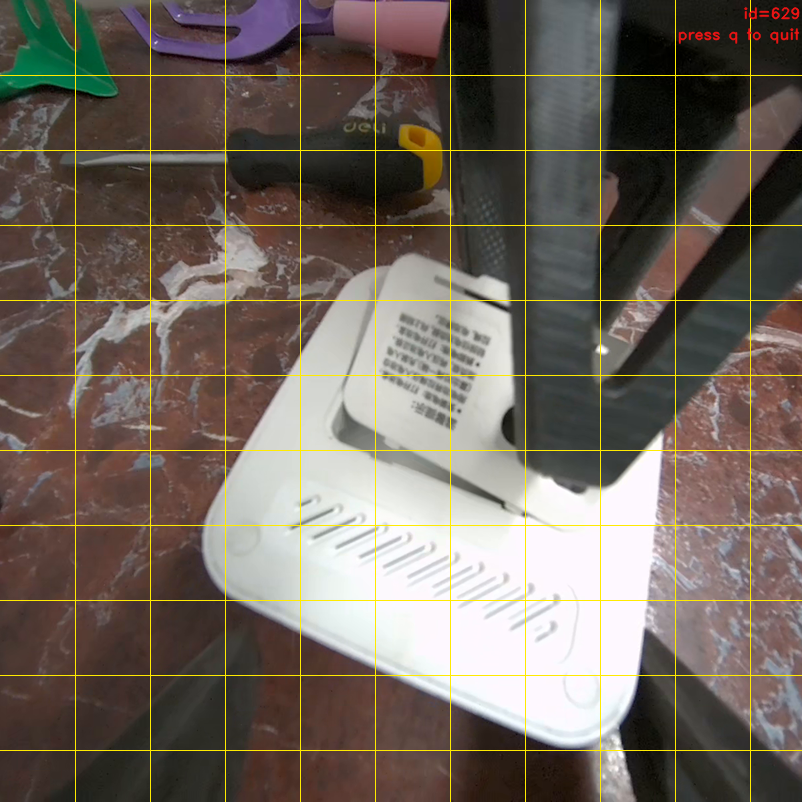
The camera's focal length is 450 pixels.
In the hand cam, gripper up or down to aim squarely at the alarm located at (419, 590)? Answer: Up.
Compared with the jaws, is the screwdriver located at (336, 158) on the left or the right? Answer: Left.
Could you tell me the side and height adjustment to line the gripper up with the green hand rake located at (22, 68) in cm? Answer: 20 centimetres to the left / 12 centimetres up.
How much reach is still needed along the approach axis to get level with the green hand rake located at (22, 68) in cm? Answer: 20 centimetres.
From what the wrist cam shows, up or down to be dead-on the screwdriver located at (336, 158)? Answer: Up.
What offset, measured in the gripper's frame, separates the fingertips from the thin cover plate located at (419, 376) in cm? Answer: 0 centimetres to the left / 5 centimetres up / 3 centimetres forward.
